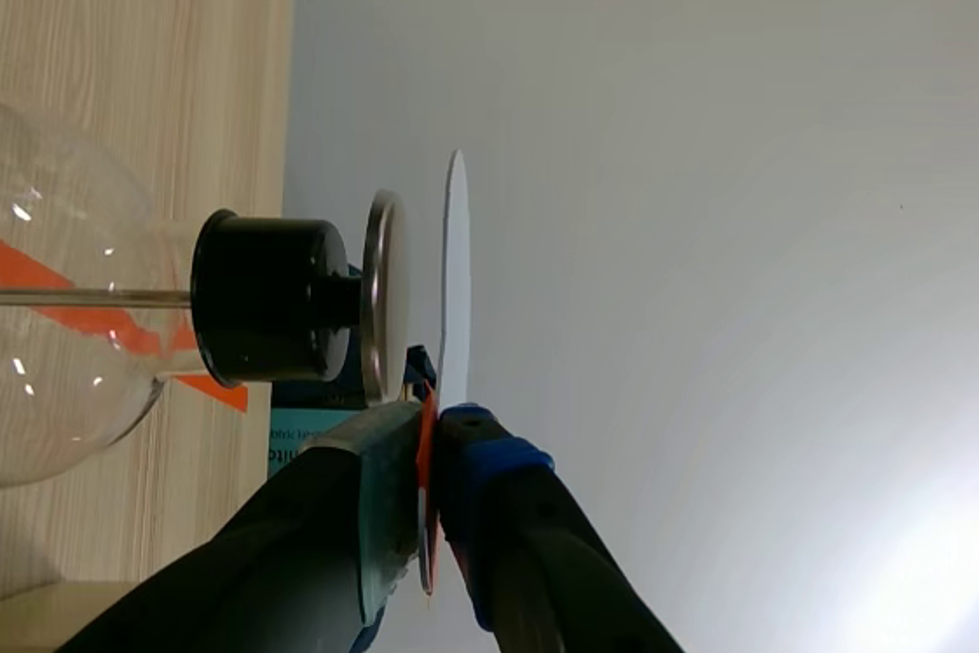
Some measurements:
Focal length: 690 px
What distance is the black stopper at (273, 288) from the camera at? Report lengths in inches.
5.5 inches.
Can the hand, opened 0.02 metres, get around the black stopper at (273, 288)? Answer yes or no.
No.
